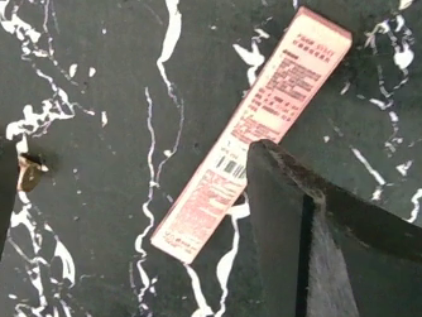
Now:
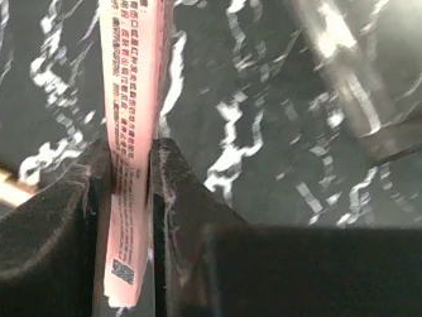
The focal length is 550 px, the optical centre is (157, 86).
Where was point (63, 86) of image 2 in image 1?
[36, 34]
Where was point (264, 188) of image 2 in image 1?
[307, 154]
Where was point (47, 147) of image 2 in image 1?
[30, 109]
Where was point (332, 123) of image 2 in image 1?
[399, 63]
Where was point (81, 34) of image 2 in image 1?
out of view
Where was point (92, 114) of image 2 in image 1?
[75, 67]
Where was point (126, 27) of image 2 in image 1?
moved
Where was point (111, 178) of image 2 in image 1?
moved
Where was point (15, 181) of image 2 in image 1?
hidden
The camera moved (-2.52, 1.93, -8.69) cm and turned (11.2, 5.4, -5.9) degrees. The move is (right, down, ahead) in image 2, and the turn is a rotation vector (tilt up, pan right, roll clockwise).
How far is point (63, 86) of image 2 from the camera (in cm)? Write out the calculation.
Match in image 1: (36, 34)
Lens distortion: small
Corrected for the turn = (36, 34) rotated by (-11.2, -5.4, 5.9) degrees = (-19, 127)
Disparity in x = -19 - 63 = -82 px
Pixels from centre = -19 - 157 = -176 px
Depth = (focal length * move right - pixels from centre * move ahead) / disparity = (550 * (-2.52) - (-176) * (-8.69)) / (-82) = (-1386 - 1529.44) / (-82) = -2915.44 / (-82) = 35.6 cm
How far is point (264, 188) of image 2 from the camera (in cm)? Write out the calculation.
Match in image 1: (307, 154)
Lens distortion: small
Corrected for the turn = (307, 154) rotated by (-11.2, -5.4, 5.9) degrees = (245, 278)
Disparity in y = 278 - 188 = 90 px
Pixels from centre = 278 - 86 = 192 px
Depth = (focal length * move down - pixels from centre * move ahead) / disparity = (550 * 1.93 - 192 * (-8.69)) / 90 = (1061.5 - (-1668.48)) / 90 = 2729.98 / 90 = 30.3 cm
